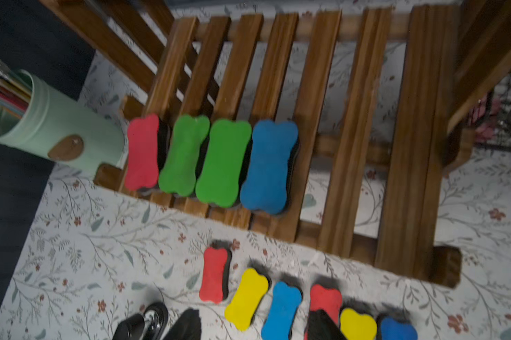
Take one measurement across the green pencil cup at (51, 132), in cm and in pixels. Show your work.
Actual size ~ 9.6 cm
Edge pixels: (43, 157), (65, 96)
Size in pixels = sqrt((65 - 43)**2 + (157 - 96)**2) = 65 px
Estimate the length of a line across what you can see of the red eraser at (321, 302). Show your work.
Actual size ~ 3.6 cm
Edge pixels: (310, 301), (341, 306)
Size in pixels = sqrt((341 - 310)**2 + (306 - 301)**2) = 31 px
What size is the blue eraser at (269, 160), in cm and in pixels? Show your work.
Actual size ~ 6.7 cm
Edge pixels: (261, 210), (276, 123)
Size in pixels = sqrt((276 - 261)**2 + (210 - 123)**2) = 88 px
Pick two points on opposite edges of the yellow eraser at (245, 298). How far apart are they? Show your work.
Actual size ~ 3.4 cm
Edge pixels: (235, 293), (258, 305)
Size in pixels = sqrt((258 - 235)**2 + (305 - 293)**2) = 26 px
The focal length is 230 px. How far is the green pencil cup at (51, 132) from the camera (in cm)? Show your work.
Depth = focal length * actual size / size in pixels = 230 * 9.6 / 65 = 34.0 cm
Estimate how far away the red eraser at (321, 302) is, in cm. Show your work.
Depth = focal length * actual size / size in pixels = 230 * 3.6 / 31 = 26.7 cm
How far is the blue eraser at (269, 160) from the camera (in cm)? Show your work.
Depth = focal length * actual size / size in pixels = 230 * 6.7 / 88 = 17.5 cm
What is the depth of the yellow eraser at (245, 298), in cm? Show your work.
Depth = focal length * actual size / size in pixels = 230 * 3.4 / 26 = 30.1 cm
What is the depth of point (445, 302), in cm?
26.5
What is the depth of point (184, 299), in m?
0.35
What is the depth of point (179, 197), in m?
0.23
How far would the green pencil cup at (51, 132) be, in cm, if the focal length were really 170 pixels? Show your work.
Depth = focal length * actual size / size in pixels = 170 * 9.6 / 65 = 25.1 cm
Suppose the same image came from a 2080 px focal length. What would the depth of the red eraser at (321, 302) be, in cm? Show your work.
Depth = focal length * actual size / size in pixels = 2080 * 3.6 / 31 = 241.5 cm
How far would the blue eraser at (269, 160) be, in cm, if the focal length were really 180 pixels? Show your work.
Depth = focal length * actual size / size in pixels = 180 * 6.7 / 88 = 13.7 cm
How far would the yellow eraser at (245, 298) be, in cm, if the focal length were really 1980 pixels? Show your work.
Depth = focal length * actual size / size in pixels = 1980 * 3.4 / 26 = 258.9 cm
